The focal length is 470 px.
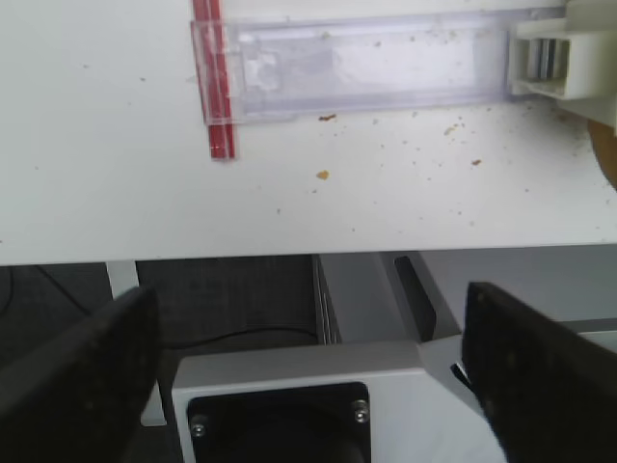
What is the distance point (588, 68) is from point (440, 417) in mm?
170

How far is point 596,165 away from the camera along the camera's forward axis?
20.7 cm

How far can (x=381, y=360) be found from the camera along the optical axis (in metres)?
0.22

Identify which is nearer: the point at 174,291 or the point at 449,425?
the point at 449,425

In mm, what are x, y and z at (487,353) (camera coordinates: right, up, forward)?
(40, -32, 107)

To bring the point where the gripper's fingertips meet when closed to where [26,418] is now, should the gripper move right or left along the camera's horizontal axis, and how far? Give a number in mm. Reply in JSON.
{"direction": "left", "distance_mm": 41}

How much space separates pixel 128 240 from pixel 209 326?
3.145ft

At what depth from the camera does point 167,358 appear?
116.4 cm

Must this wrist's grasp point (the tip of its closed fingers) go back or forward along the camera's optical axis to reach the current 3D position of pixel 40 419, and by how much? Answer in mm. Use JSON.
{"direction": "back", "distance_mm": 51}

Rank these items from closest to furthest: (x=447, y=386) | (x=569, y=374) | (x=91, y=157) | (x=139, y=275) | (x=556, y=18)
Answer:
(x=569, y=374) < (x=556, y=18) < (x=91, y=157) < (x=447, y=386) < (x=139, y=275)

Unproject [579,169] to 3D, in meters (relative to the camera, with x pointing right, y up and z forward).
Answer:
(0.118, 0.017, 0.207)

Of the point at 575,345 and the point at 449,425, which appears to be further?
the point at 449,425

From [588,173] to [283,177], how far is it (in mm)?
133

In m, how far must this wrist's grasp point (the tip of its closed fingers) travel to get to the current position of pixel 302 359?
0.12

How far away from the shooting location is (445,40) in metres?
0.19

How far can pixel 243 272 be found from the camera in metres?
1.07

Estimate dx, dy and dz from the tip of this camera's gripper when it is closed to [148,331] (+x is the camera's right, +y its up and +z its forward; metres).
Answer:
(-0.039, -0.001, -0.009)

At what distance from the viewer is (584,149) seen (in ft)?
0.67

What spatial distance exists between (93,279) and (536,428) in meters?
1.13

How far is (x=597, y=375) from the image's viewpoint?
0.07 metres

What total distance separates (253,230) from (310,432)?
89mm

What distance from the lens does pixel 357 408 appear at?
217 millimetres

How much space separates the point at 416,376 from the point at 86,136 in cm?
18.0

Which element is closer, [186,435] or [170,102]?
[170,102]

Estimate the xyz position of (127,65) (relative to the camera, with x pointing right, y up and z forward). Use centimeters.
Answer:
(-7.2, 5.7, 18.9)

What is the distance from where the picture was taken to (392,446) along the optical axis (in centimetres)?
23.4

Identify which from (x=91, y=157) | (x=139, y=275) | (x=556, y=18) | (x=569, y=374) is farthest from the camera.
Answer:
(x=139, y=275)
